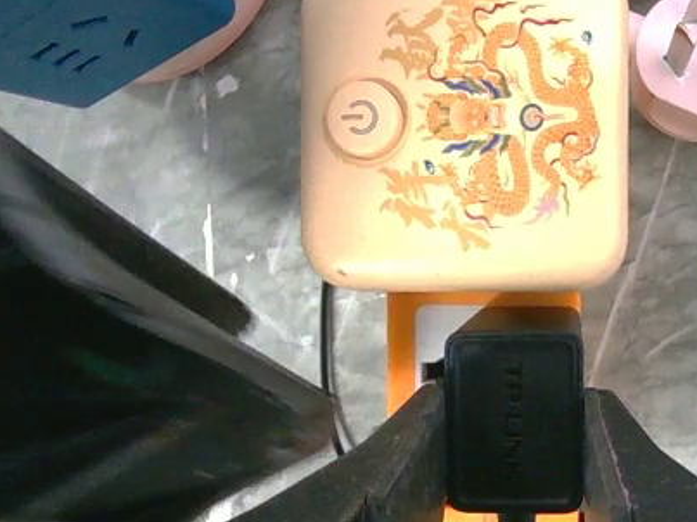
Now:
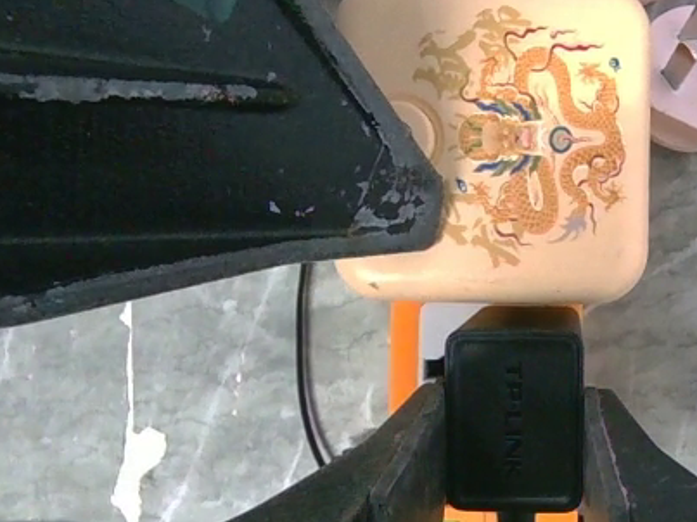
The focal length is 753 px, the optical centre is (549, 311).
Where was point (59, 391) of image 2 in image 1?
hidden
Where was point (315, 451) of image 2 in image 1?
hidden
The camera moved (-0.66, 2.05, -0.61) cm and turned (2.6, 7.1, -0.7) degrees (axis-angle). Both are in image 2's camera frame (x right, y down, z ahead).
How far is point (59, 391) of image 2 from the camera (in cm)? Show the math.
Match in image 1: hidden, so can't triangulate
Depth by eye ≈ 23.4 cm
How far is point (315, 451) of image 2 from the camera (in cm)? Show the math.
Match in image 1: hidden, so can't triangulate
Depth by eye ≈ 22.6 cm
